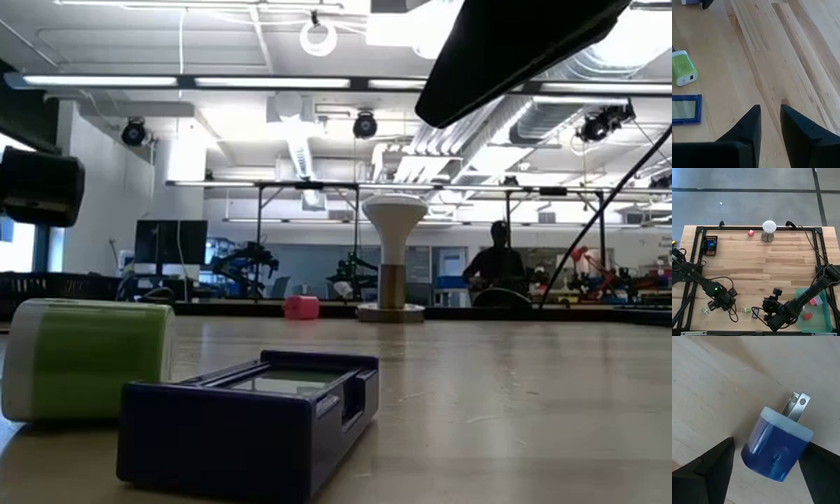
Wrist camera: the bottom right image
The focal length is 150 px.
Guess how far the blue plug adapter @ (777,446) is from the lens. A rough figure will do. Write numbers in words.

eight centimetres

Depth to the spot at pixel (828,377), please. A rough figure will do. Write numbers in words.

ten centimetres

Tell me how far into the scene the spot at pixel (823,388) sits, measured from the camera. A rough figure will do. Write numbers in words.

ten centimetres

